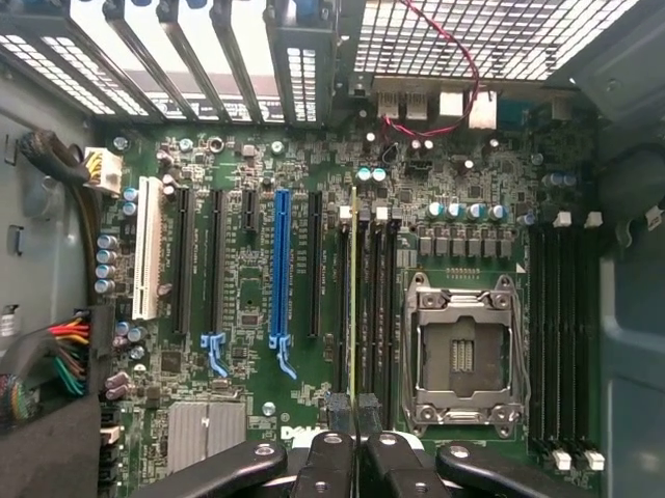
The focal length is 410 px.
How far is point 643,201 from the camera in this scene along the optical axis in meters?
0.236

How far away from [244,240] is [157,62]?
11.2cm

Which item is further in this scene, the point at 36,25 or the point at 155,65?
the point at 155,65

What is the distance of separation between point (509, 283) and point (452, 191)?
71mm

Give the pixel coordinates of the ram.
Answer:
(352, 301)

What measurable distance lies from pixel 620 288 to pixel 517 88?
0.142 metres

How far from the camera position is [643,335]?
23.7 centimetres

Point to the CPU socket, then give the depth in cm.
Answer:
(463,358), 26.2 cm

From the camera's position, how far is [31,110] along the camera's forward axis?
0.207 metres

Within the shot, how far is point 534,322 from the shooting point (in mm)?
263

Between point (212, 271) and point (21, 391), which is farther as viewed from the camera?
point (212, 271)

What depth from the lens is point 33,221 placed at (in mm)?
211

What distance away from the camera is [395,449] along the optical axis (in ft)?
0.358

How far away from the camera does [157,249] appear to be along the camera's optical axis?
25.6 cm

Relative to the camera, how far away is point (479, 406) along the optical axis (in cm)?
25.7

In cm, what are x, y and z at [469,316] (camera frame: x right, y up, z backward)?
(8.7, -4.0, -26.0)

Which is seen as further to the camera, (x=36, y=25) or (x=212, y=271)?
(x=212, y=271)

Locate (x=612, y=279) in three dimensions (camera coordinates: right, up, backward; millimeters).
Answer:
(183, -17, -264)

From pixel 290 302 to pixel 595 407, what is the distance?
0.688 feet
